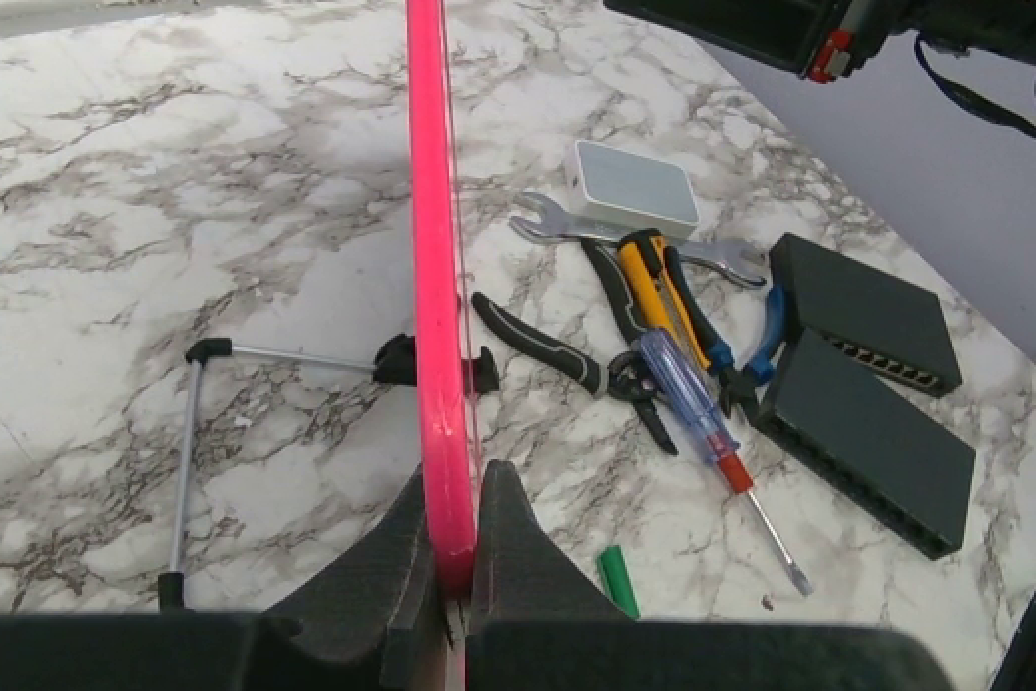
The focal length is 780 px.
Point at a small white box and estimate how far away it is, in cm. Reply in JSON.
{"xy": [627, 190], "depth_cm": 59.9}
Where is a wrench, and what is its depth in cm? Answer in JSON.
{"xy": [739, 260], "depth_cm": 63.3}
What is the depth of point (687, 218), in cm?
60.7
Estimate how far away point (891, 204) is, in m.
0.788
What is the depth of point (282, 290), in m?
0.458
